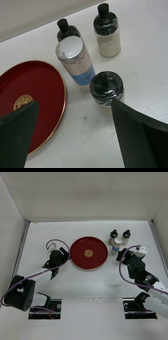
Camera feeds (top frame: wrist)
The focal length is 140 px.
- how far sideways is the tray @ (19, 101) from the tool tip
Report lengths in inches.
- 7.1 in to the left.
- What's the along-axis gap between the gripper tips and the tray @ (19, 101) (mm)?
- 158 mm.
